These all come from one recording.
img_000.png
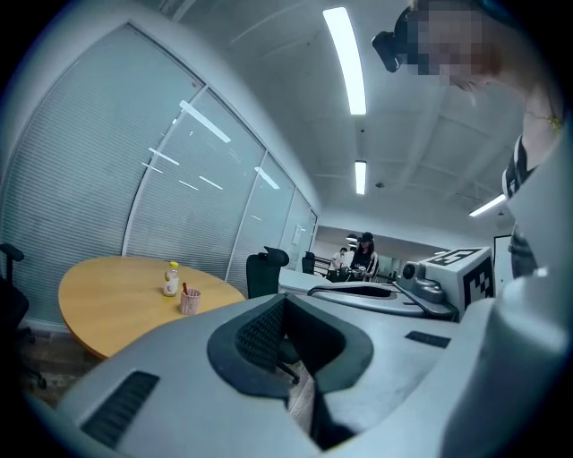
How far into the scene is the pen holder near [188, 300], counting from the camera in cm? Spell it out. Forty-six centimetres
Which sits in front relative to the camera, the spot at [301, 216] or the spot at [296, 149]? The spot at [296, 149]
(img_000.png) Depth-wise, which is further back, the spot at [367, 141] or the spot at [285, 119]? The spot at [367, 141]
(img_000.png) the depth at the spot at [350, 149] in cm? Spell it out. Two hundred sixty-two centimetres
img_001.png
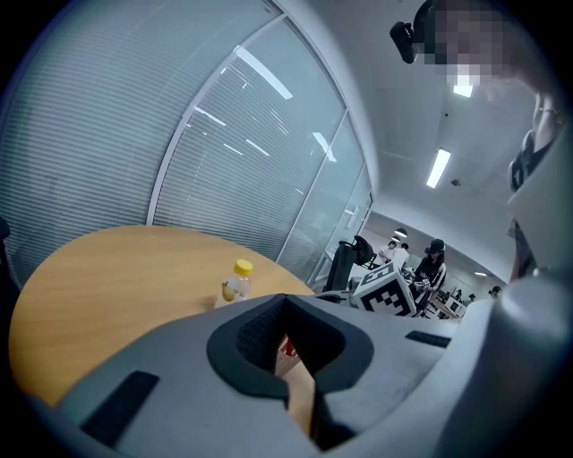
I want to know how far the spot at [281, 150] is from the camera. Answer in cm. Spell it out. Ninety-one centimetres
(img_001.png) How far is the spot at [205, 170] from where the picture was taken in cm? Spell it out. Sixty-four centimetres
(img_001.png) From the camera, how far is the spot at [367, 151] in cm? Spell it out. One hundred ninety-one centimetres
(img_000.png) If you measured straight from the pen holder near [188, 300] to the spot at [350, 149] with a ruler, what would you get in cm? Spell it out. Three hundred fifty-three centimetres
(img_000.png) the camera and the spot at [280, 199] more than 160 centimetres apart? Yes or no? Yes
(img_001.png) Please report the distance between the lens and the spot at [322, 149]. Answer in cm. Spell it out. One hundred twenty centimetres
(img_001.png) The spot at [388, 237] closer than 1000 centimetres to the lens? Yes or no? Yes
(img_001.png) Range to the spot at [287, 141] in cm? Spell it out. Ninety-one centimetres
